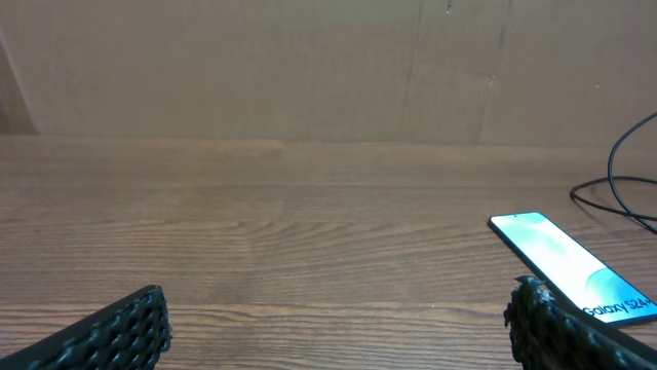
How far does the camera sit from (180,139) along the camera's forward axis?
0.607m

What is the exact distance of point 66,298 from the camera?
0.297m

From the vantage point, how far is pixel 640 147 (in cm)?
63.9

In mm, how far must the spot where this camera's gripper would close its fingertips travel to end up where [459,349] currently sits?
224

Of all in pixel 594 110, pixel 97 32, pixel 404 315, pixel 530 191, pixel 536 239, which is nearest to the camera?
pixel 404 315

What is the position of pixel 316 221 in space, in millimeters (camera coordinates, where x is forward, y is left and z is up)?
(408, 16, -44)

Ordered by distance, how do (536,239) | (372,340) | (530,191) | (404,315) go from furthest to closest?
(530,191), (536,239), (404,315), (372,340)

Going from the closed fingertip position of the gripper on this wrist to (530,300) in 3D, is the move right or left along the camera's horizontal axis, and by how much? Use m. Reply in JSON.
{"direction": "right", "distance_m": 0.054}

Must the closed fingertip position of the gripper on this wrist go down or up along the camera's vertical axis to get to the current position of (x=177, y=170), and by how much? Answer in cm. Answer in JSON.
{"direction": "up", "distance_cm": 5.8}

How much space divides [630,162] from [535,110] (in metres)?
0.182

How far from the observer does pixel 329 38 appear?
53.4cm

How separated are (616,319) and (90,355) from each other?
0.380 meters

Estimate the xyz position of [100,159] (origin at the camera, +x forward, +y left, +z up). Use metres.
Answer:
(0.526, 0.365, 0.041)

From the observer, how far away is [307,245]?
37.0 cm

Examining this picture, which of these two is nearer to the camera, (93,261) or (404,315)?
(404,315)

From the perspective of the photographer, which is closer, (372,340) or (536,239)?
(372,340)

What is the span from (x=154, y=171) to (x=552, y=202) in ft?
1.896

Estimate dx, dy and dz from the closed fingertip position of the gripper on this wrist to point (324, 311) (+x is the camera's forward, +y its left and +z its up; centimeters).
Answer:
(19.8, 0.3, -7.7)

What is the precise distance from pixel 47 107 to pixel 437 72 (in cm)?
68.1

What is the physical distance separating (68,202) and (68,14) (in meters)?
0.308

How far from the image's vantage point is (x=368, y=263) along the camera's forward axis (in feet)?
1.138

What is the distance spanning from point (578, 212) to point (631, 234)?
0.191 feet

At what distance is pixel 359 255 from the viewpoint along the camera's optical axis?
357mm

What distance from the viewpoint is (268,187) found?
1.545 feet

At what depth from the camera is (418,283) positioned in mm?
327

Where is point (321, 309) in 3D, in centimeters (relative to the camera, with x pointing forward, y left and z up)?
(29.5, 0.7, -11.0)
